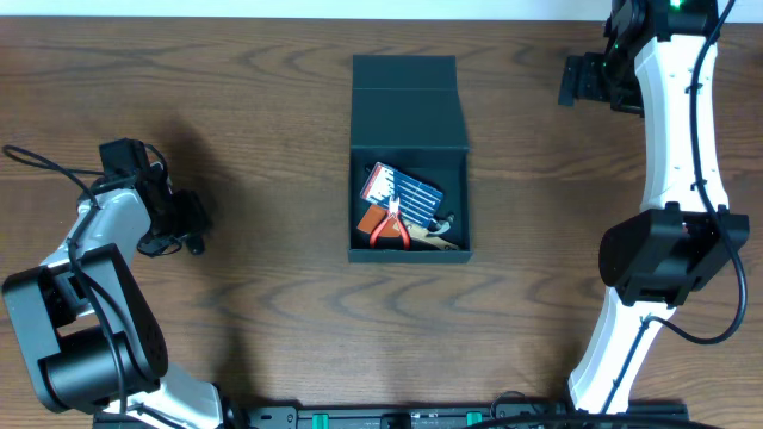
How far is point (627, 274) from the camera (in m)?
0.541
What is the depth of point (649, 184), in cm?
54.1
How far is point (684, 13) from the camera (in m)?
0.538
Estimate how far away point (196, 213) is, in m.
0.831
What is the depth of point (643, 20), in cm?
55.7
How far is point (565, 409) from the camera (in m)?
0.708
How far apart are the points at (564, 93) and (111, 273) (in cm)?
60.7
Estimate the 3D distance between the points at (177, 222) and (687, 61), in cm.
67.7
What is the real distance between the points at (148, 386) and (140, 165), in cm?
35.8
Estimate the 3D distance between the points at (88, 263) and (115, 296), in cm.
3.5
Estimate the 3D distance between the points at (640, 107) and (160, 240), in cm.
70.8
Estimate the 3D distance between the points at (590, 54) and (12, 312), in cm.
71.5
